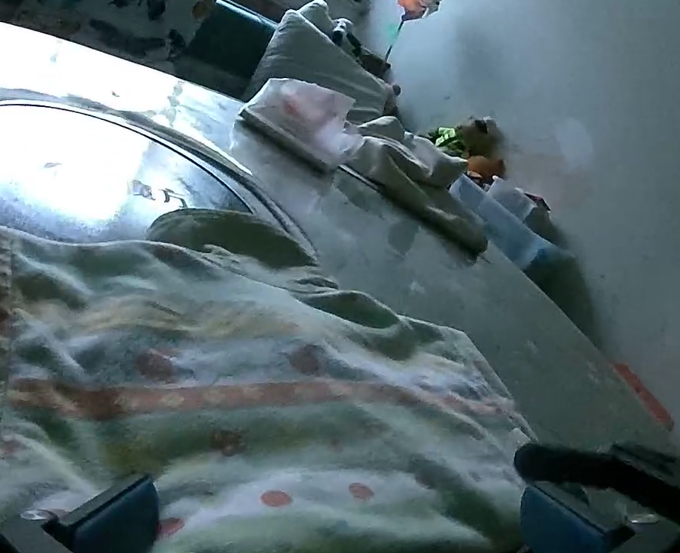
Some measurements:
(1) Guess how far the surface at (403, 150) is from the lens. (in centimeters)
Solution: 76.5
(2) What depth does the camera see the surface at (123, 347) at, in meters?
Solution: 0.185
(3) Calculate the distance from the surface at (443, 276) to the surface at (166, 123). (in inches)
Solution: 11.6
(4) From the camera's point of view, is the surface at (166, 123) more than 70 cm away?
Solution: Nope.
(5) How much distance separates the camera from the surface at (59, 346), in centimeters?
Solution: 16.7
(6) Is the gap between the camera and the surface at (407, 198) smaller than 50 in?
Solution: Yep.
